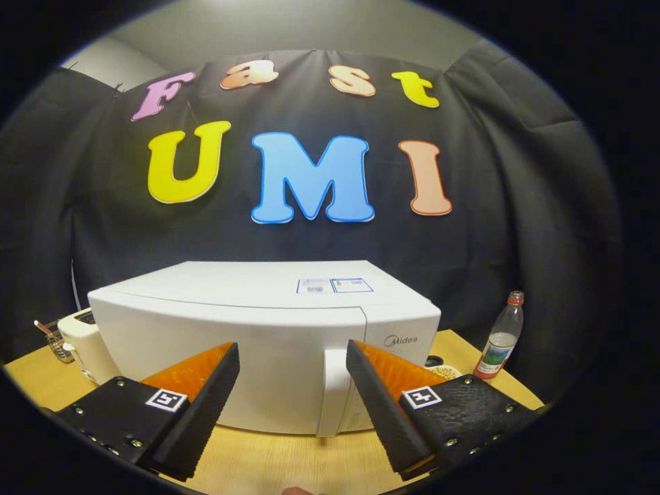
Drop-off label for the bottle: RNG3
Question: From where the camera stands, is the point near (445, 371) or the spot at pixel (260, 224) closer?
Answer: the point near (445, 371)

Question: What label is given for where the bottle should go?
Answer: The bottle should go to RNG3.

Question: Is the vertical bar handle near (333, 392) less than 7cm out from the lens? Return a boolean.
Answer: false

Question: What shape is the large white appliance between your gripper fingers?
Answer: It is a rectangular box.

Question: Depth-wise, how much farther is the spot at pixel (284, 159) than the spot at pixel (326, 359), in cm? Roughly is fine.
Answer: roughly 43cm

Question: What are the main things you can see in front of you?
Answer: A microwave, a bottle, a table, a black curtain and colorful letters

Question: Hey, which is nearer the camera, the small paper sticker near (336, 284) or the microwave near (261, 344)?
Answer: the microwave

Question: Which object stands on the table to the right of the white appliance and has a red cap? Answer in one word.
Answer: Bottle

